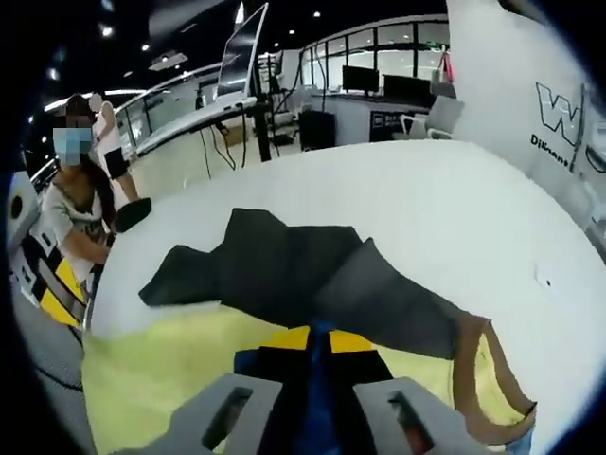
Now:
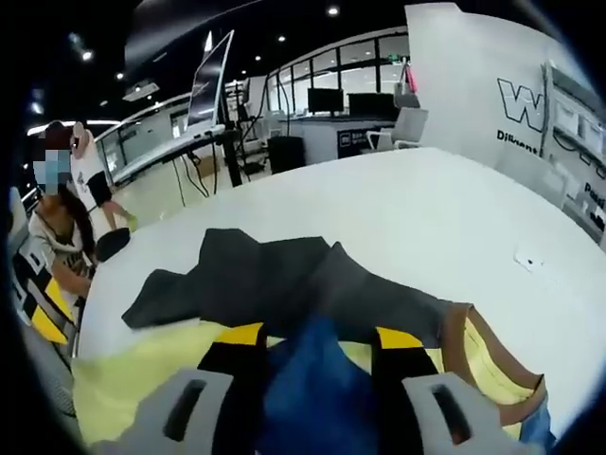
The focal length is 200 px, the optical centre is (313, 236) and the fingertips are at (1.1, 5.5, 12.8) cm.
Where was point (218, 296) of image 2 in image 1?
[241, 280]
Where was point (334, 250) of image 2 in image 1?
[366, 246]
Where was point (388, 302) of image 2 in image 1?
[411, 306]
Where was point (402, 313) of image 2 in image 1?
[423, 319]
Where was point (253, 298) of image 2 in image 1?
[277, 285]
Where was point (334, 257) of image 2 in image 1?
[365, 252]
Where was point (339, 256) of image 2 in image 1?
[370, 252]
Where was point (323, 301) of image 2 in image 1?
[349, 297]
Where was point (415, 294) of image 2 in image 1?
[437, 301]
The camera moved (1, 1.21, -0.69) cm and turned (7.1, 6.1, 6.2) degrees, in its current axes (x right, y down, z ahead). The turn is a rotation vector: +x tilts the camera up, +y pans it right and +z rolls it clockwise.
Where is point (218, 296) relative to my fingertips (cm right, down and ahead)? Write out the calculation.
Match in image 1: (241, 280)
Lens distortion: too large to triangulate
Estimated depth ≈ 15.2 cm
Right of the camera ≈ -8.2 cm
Down from the camera ≈ 5.1 cm
From the fingertips = (right, down, depth) − fingertips = (-8.2, 5.1, 15.2) − (1.1, 5.5, 12.8) = (-9.3, -0.4, 2.4) cm
Between the fingers? no
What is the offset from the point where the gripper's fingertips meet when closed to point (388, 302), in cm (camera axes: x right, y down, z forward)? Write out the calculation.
Match in image 1: (411, 306)
Lens distortion: too large to triangulate
Estimated depth ≈ 14.5 cm
Right of the camera ≈ 5.9 cm
Down from the camera ≈ 5.3 cm
From the fingertips = (right, down, depth) − fingertips = (5.9, 5.3, 14.5) − (1.1, 5.5, 12.8) = (4.8, -0.2, 1.7) cm
Between the fingers? no
